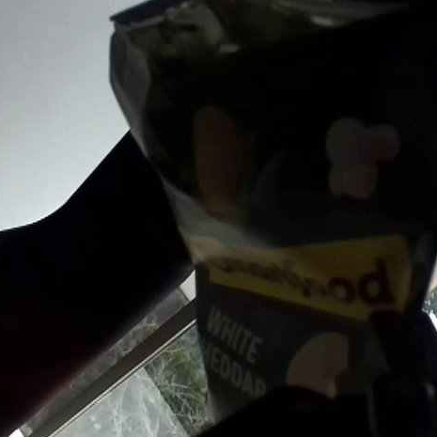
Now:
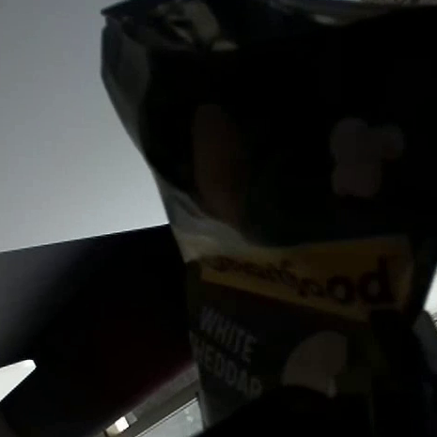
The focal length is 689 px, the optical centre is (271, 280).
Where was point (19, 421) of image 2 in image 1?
out of view
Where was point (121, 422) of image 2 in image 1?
[16, 436]
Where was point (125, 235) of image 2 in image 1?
out of view
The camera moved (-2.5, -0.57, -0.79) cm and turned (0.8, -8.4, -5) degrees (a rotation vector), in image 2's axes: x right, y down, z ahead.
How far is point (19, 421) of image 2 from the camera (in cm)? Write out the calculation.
Same point in image 1: out of view, so can't triangulate
Estimated depth ≈ 224.5 cm
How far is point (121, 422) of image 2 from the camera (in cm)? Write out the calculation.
Same point in image 1: (16, 436)
Lens distortion: small
Without the rotation = (16, 436) rotated by (-0.8, 8.4, 5) degrees = (113, 422)
Disparity in x = 113 - 121 = -8 px, too small to triangulate
Estimated depth ≈ 231.8 cm
